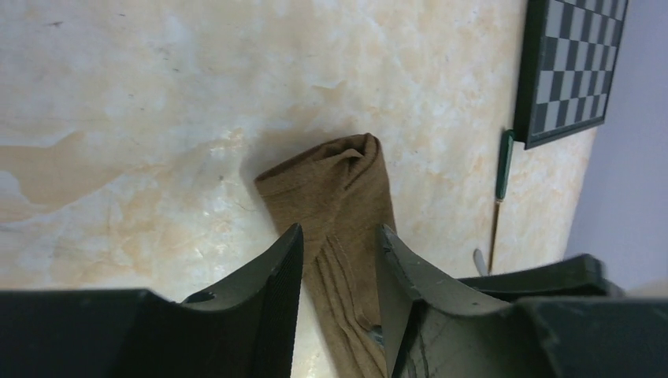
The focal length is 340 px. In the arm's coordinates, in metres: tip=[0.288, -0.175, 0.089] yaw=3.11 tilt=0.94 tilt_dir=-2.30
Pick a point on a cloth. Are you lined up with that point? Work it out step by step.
Cloth: pixel (323, 190)
Where the gripper would land if lowered straight down: (265, 205)
Offset right in the picture ≈ 0.031 m
Offset up in the picture ≈ 0.007 m
Picture right, in the arm's axes = (cos(yaw), sin(yaw)) = (cos(3.11), sin(3.11)) = (-1.000, 0.032)
Picture up, in the arm's axes = (-sin(yaw), cos(yaw)) = (-0.032, -1.000)
Move = offset right × picture right + offset up × picture up = 0.031 × (-1.000, 0.032) + 0.007 × (-0.032, -1.000) = (-0.031, -0.006) m
Goal = tip + move = (0.288, -0.175) + (-0.031, -0.006) = (0.257, -0.181) m
Distance to move = √((-0.031)² + (-0.006)²) = 0.032 m
Lined up (within 0.02 m)? 0.032 ≥ 0.02, so no
